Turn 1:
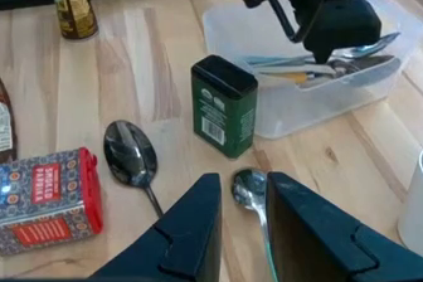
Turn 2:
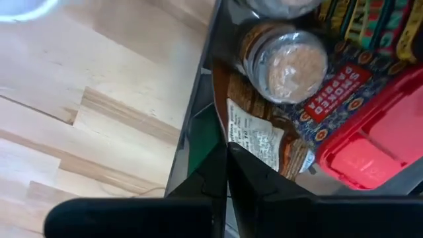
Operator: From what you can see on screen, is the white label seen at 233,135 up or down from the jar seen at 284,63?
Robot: down
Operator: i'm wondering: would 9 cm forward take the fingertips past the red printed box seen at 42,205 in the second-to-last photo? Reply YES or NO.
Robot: NO
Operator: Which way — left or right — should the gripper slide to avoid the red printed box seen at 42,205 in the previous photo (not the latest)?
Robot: right
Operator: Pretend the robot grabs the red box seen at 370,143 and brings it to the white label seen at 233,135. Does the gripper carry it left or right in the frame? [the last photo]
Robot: left
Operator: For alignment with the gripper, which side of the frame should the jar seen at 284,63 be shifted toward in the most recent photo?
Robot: left
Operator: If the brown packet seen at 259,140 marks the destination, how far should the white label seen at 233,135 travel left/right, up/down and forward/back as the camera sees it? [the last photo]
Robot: 1.6 cm right, 0.4 cm down, 0.6 cm forward
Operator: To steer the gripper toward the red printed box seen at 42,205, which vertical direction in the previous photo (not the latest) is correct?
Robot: down
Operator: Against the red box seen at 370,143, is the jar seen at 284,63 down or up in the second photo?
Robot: up
